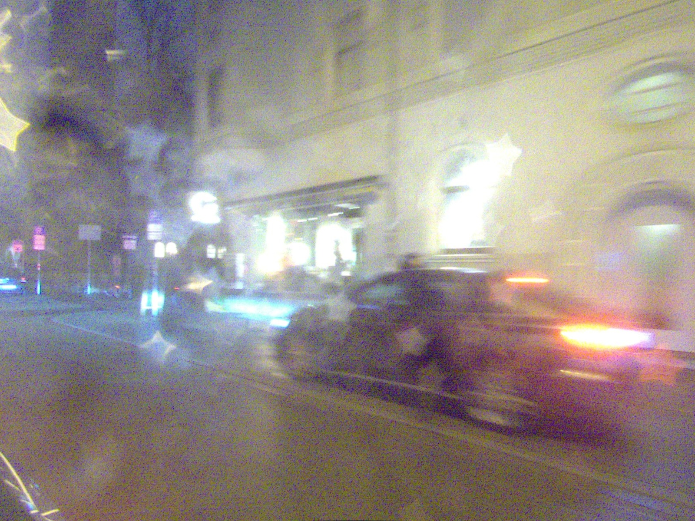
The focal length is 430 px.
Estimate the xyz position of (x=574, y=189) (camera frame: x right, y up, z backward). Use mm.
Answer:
(3681, 1120, -6934)

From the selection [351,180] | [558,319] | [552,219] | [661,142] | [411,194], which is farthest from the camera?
[351,180]

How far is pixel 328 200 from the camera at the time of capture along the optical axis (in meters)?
10.8

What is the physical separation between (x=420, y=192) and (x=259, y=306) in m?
5.96

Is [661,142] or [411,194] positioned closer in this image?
[661,142]

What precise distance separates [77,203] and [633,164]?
4364 centimetres

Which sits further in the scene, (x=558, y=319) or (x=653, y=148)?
(x=653, y=148)

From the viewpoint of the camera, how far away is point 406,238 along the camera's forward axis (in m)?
9.13

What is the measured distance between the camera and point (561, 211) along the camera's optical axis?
7043mm

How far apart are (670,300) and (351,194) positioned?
245 inches

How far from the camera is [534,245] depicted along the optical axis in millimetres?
7355

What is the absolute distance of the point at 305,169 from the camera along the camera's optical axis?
11.4 meters

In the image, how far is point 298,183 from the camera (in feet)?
37.7

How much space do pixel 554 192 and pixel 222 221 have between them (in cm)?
992

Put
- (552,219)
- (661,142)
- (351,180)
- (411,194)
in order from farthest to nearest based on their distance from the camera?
(351,180) → (411,194) → (552,219) → (661,142)

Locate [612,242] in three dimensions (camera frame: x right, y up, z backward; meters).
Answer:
(4.20, 0.29, -6.77)

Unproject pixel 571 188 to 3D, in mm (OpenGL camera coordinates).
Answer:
(3650, 1144, -6954)

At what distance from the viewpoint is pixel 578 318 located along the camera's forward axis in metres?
3.48

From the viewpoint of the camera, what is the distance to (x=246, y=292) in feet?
42.3

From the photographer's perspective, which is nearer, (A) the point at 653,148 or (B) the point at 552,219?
(A) the point at 653,148

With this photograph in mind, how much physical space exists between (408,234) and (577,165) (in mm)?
3407

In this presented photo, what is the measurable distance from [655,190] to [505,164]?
231cm

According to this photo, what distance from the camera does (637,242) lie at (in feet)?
21.6
